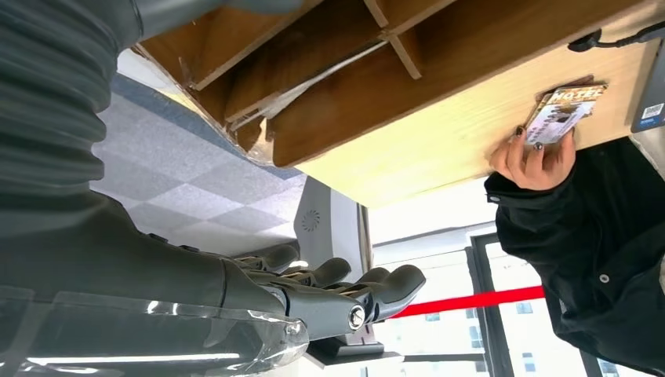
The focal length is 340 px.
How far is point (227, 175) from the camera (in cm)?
228.2
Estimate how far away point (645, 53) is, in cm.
32.0
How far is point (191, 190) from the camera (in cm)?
247.1
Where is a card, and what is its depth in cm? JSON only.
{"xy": [563, 109], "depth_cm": 36.8}
